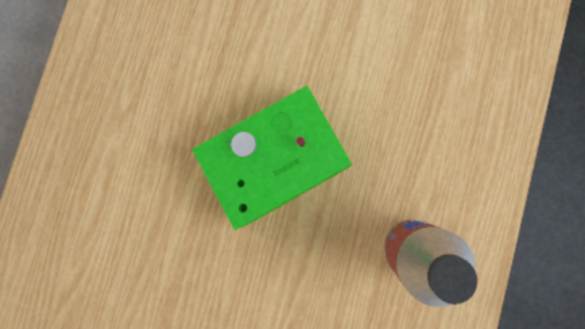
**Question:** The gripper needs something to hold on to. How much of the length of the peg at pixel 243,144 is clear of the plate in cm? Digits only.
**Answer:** 1.1

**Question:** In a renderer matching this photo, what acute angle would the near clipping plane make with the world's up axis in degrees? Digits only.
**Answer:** 85

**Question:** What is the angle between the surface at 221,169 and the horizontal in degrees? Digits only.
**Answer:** 0

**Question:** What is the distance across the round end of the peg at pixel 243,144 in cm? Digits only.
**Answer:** 2.0

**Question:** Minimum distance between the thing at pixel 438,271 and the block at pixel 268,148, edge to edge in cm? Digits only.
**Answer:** 7.2

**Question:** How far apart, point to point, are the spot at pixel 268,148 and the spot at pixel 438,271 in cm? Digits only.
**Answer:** 18.6

